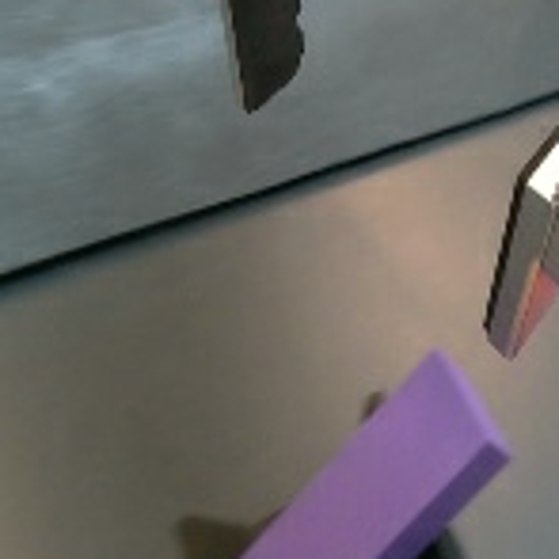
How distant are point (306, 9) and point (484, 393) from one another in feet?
0.672

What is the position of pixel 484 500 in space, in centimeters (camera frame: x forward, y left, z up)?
(26.5, -9.5, -7.7)

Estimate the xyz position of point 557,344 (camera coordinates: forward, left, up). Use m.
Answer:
(0.314, -0.154, -0.027)

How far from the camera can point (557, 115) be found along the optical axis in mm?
427

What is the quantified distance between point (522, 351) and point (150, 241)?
211 mm

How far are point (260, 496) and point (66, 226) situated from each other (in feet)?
0.497

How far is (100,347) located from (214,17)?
0.156 m

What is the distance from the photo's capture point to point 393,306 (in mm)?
325

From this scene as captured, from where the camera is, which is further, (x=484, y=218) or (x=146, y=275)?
(x=484, y=218)

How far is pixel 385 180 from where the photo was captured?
37.9cm

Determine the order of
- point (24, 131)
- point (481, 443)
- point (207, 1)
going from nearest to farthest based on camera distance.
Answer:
point (481, 443), point (24, 131), point (207, 1)

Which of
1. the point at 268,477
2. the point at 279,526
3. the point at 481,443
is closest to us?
the point at 481,443

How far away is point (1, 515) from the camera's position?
0.257 m

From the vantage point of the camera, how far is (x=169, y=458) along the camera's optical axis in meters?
0.273

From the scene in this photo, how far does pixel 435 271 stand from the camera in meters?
0.339

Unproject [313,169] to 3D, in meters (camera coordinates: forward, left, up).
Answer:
(0.369, -0.022, 0.051)

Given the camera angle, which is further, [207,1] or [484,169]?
[484,169]

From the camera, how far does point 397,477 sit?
0.187 meters

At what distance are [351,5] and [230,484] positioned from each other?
239 mm

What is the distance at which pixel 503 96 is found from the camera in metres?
0.418

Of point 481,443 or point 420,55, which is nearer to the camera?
point 481,443

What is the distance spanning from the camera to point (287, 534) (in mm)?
204

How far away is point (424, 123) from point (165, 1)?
173 mm
